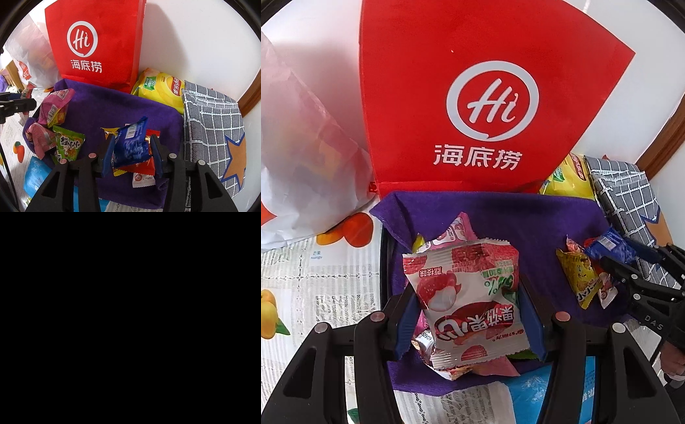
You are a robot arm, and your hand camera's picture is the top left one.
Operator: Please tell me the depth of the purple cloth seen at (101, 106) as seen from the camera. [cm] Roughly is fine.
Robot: Approximately 23cm.
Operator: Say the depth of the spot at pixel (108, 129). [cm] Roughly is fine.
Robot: 15cm.
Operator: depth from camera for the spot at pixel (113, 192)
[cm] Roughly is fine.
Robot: It's roughly 13cm from the lens.
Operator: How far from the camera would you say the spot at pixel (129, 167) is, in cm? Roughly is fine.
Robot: I'd say 12cm.
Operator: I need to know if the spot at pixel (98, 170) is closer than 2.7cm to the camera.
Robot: nope
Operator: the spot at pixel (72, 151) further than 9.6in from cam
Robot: nope
